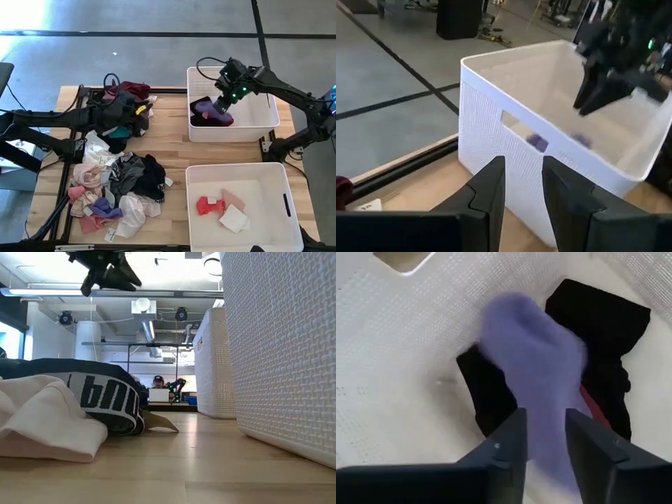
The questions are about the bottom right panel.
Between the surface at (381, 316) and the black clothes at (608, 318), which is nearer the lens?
The surface at (381, 316) is closer to the camera.

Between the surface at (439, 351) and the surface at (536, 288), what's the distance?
About 130 mm, straight-line.

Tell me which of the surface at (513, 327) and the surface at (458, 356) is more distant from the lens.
The surface at (458, 356), it's more distant.

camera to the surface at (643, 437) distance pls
253 mm.

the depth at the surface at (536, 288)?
The depth is 259 mm.

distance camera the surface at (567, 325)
Around 271 mm.

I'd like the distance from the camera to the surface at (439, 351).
Its depth is about 242 mm.

